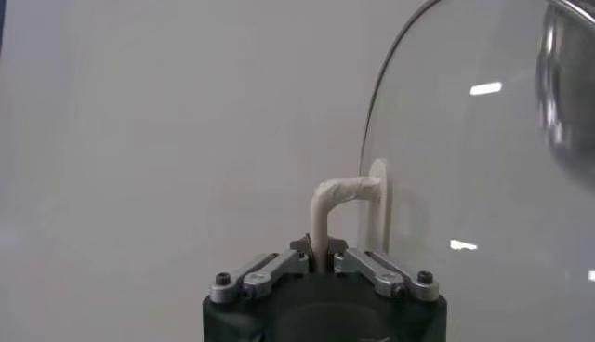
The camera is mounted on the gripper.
Prompt: dist the surface at (175,198) to the surface at (164,277)?
A. 0.021 m
B. 0.042 m
C. 0.166 m
D. 0.084 m
Response: C.

Prompt: Checking: how far is the surface at (186,224) from my camera right now?
A. 0.437 m
B. 0.622 m
Response: B.

Prompt: I want to know how far the surface at (351,40) is from the camera.
A. 0.782 m
B. 0.551 m
Response: B.

Prompt: Tell me by how much the surface at (164,277) is farther from the camera than the surface at (357,51).
A. 0.085 m
B. 0.131 m
Response: A.

Prompt: How far is the surface at (247,93) located from the surface at (357,51)?
A. 0.102 m
B. 0.221 m
C. 0.150 m
Response: B.

